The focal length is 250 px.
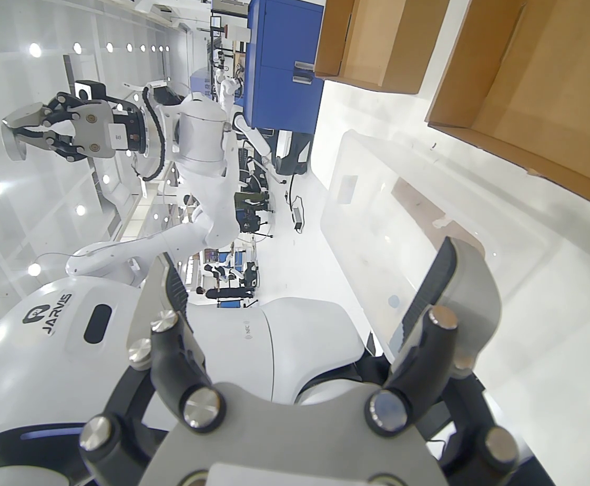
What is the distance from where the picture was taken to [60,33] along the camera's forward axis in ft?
10.470

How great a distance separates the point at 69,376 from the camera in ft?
0.925

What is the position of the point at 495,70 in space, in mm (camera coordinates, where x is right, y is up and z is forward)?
(216, 186, 254)

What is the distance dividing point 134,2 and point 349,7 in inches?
267.90

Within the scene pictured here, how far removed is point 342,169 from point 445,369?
0.414m

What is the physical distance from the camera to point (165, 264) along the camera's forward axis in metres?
0.106

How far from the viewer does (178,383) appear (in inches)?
2.53

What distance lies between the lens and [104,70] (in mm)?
4270

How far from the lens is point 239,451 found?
5.1 cm

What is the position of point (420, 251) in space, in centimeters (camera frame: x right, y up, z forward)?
(19.2, -1.2, 38.0)

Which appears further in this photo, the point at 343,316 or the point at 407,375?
the point at 343,316

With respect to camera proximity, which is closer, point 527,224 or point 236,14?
point 527,224

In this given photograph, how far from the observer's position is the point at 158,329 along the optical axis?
82 mm

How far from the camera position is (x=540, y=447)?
0.232 m

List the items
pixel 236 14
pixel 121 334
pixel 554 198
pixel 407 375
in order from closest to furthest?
pixel 407 375, pixel 554 198, pixel 121 334, pixel 236 14

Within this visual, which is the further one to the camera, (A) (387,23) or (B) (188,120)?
(A) (387,23)

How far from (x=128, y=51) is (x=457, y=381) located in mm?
7395

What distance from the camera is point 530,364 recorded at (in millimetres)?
247

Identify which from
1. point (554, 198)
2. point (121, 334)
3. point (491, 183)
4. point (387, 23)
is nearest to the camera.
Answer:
point (554, 198)

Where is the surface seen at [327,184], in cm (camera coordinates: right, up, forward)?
(9.4, 15.8, 66.2)

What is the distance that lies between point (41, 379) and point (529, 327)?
21.22 inches

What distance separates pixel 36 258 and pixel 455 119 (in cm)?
483.8

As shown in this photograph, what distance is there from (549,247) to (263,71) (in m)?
1.417
